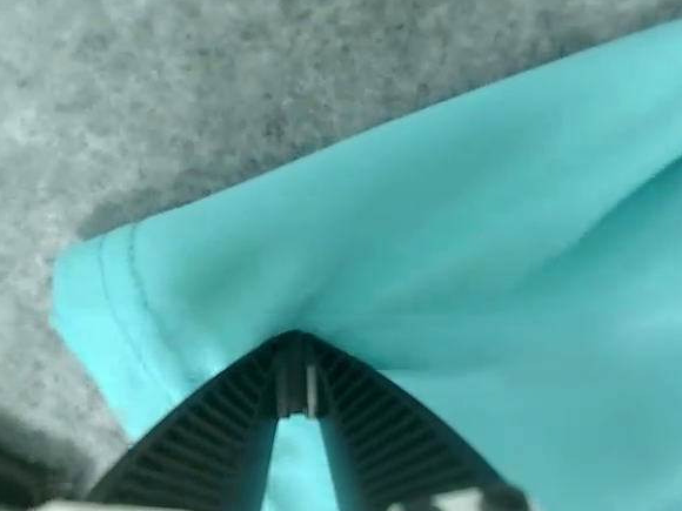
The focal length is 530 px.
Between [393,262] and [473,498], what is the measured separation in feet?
0.18

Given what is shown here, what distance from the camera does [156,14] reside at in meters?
0.10

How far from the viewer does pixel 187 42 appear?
0.10 metres

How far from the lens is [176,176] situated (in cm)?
11.2

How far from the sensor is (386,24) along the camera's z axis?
0.10 meters

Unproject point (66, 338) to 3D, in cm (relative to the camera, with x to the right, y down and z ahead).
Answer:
(-6.3, 1.9, 12.1)

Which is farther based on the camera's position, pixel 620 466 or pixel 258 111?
pixel 620 466

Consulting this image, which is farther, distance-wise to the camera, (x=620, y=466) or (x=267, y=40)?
(x=620, y=466)

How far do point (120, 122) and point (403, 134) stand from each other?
5.8 cm

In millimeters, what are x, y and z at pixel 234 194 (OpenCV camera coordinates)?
(-23, -13, 113)

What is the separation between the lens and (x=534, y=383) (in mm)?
127

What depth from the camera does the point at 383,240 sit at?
4.59 inches

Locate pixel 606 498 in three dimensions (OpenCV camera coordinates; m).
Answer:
(0.066, 0.061, 0.134)

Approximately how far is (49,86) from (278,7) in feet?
0.16

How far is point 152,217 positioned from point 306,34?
0.05m

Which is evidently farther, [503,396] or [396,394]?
[503,396]

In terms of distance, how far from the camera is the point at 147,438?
3.59 inches

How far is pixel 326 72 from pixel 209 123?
0.03 m

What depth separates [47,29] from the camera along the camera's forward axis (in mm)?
103

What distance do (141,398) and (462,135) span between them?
9.3cm

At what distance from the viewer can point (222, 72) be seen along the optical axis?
0.10 meters
